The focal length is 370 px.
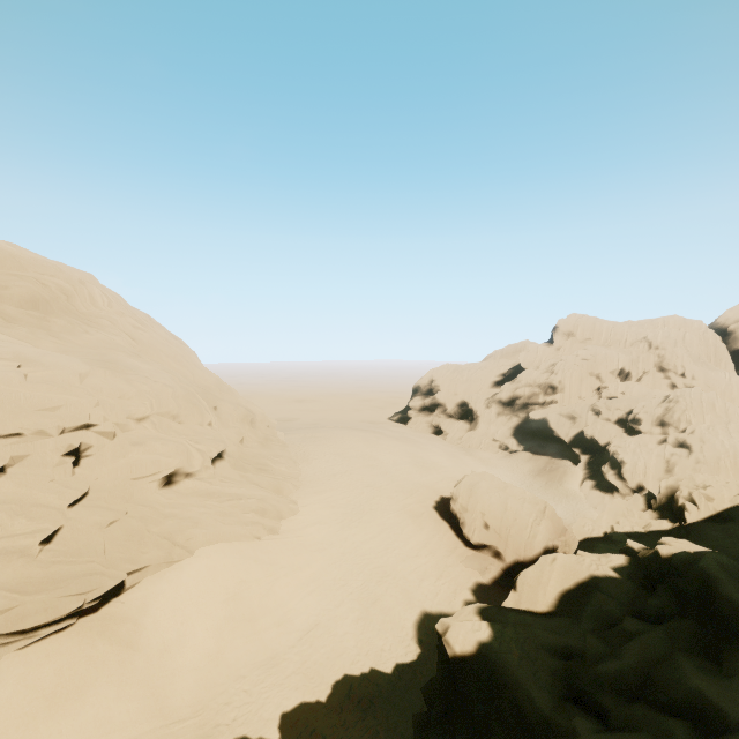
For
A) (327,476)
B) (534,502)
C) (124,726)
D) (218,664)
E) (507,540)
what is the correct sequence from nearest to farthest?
(124,726) → (218,664) → (507,540) → (534,502) → (327,476)

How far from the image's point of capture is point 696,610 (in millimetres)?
7539

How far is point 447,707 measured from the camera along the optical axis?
844 centimetres

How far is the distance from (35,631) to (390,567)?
19240 millimetres

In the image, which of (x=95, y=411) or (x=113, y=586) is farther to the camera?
(x=95, y=411)

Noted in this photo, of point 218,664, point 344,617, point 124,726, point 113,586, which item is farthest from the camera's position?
point 344,617

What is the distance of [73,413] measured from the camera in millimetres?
17844

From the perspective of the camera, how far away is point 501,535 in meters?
29.6

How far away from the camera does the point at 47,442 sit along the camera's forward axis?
16.8 meters

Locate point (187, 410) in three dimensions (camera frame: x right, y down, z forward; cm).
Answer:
(-1270, 286, 2581)

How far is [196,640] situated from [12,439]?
12.5m

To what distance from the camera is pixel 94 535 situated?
1703 centimetres

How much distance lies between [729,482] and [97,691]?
3130cm

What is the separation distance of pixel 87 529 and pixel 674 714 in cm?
2117

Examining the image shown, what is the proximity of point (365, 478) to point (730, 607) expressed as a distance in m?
32.7

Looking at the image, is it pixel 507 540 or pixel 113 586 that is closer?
pixel 113 586

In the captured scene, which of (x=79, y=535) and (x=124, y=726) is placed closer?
(x=124, y=726)

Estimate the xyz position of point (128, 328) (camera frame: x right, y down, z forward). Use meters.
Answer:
(-19.28, -3.28, 29.59)

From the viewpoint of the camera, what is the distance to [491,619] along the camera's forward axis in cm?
897

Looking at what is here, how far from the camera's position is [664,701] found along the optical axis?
20.6ft

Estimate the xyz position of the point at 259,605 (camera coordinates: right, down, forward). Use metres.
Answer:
(-6.22, 13.32, 20.84)

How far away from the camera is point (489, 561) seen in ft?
94.4

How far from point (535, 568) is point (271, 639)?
16.1m
